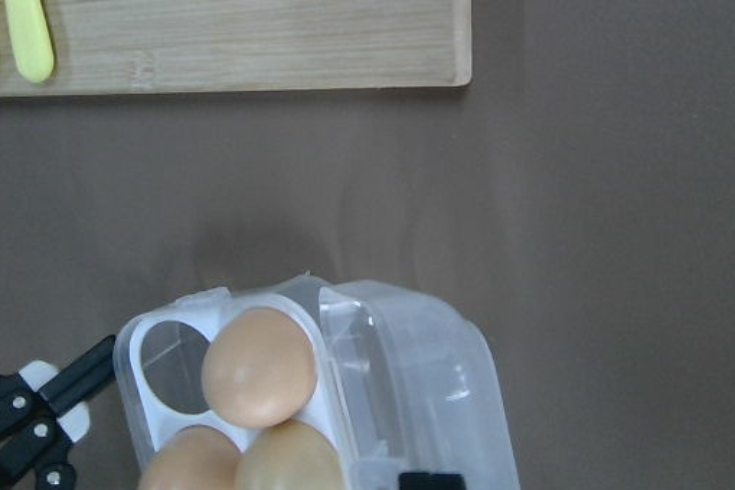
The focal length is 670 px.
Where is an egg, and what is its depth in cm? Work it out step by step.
Location: (258, 365)
Endpoints: (217, 413), (301, 328)
Span in the image = sqrt((301 - 217)^2 + (413 - 328)^2) = 120 px
Real span ≈ 4.2 cm
Distance from the camera = focal length * real span / span in the image = 670 * 4.2 / 120 = 23.4 cm
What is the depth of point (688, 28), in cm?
21.8
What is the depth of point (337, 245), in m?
0.282
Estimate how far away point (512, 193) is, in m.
0.249
